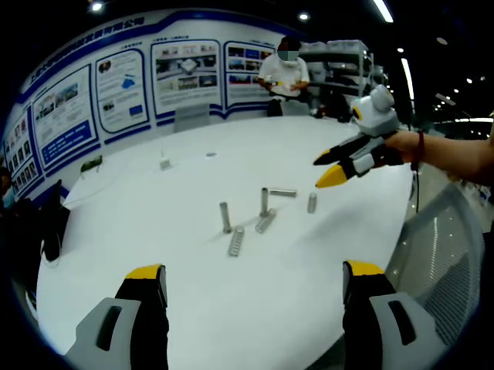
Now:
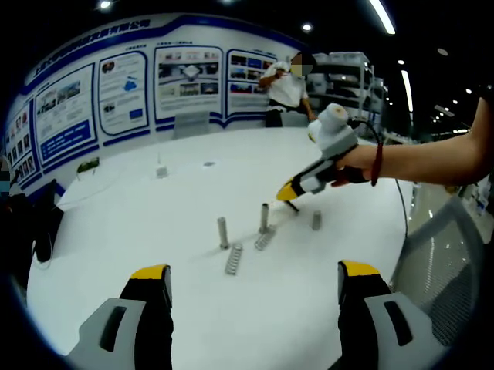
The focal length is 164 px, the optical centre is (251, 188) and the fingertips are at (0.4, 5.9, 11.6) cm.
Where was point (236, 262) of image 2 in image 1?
[238, 244]
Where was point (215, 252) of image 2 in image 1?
[218, 236]
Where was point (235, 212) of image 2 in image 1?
[237, 197]
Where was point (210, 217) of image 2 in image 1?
[212, 203]
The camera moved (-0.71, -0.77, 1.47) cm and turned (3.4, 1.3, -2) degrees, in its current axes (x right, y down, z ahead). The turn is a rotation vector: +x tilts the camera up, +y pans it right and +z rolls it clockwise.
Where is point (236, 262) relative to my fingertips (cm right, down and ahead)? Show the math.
Same point in image 1: (238, 244)
Lens distortion: small
Corrected for the turn = (238, 244) rotated by (-3.4, -1.3, 2) degrees = (232, 255)
Disparity in y = 255 - 262 = -7 px, too small to triangulate
Depth by eye: about 22.7 cm
Right of the camera: about -2.3 cm
Down from the camera: about 11.0 cm
From the fingertips = (right, down, depth) - fingertips = (-2.3, 11.0, 22.7) - (0.4, 5.9, 11.6) = (-2.7, 5.1, 11.1) cm
Would the fingertips close on that exact spot? no
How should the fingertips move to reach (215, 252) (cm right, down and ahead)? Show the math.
Same point in image 1: (218, 236)
Lens distortion: small
Corrected for the turn = (218, 236) rotated by (-3.4, -1.3, 2) degrees = (212, 246)
Disparity in y = 246 - 252 = -6 px, too small to triangulate
Depth by eye: about 24.3 cm
Right of the camera: about -5.6 cm
Down from the camera: about 10.2 cm
From the fingertips = (right, down, depth) - fingertips = (-5.6, 10.2, 24.3) - (0.4, 5.9, 11.6) = (-6.0, 4.3, 12.7) cm
Would the fingertips close on that exact spot? no
